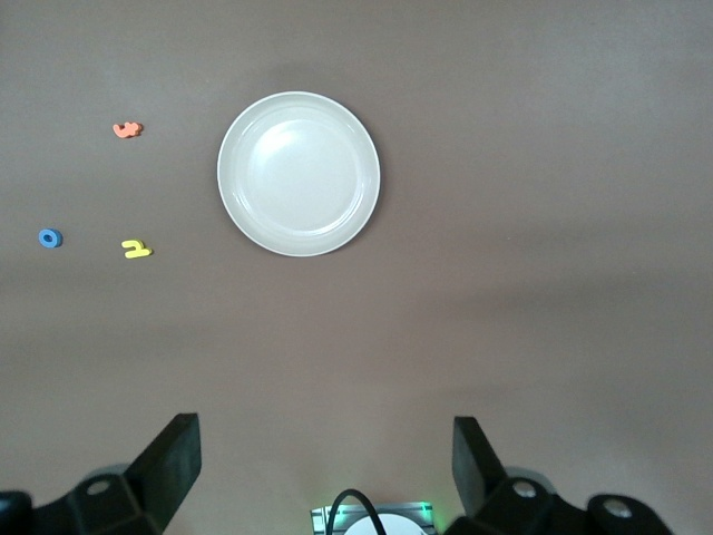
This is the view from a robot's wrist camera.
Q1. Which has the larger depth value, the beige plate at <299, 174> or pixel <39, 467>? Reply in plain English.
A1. Pixel <39, 467> is the farther one.

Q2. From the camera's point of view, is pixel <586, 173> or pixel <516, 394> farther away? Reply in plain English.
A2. The more distant is pixel <516, 394>.

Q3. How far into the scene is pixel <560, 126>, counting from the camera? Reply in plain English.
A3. The depth is 53.2 cm.

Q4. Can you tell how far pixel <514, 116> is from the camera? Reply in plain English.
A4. Approximately 52.9 cm.

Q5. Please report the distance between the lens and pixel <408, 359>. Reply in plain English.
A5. Maybe 62.0 cm.

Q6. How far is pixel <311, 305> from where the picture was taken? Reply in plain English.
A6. The camera is 60.0 cm from pixel <311, 305>.

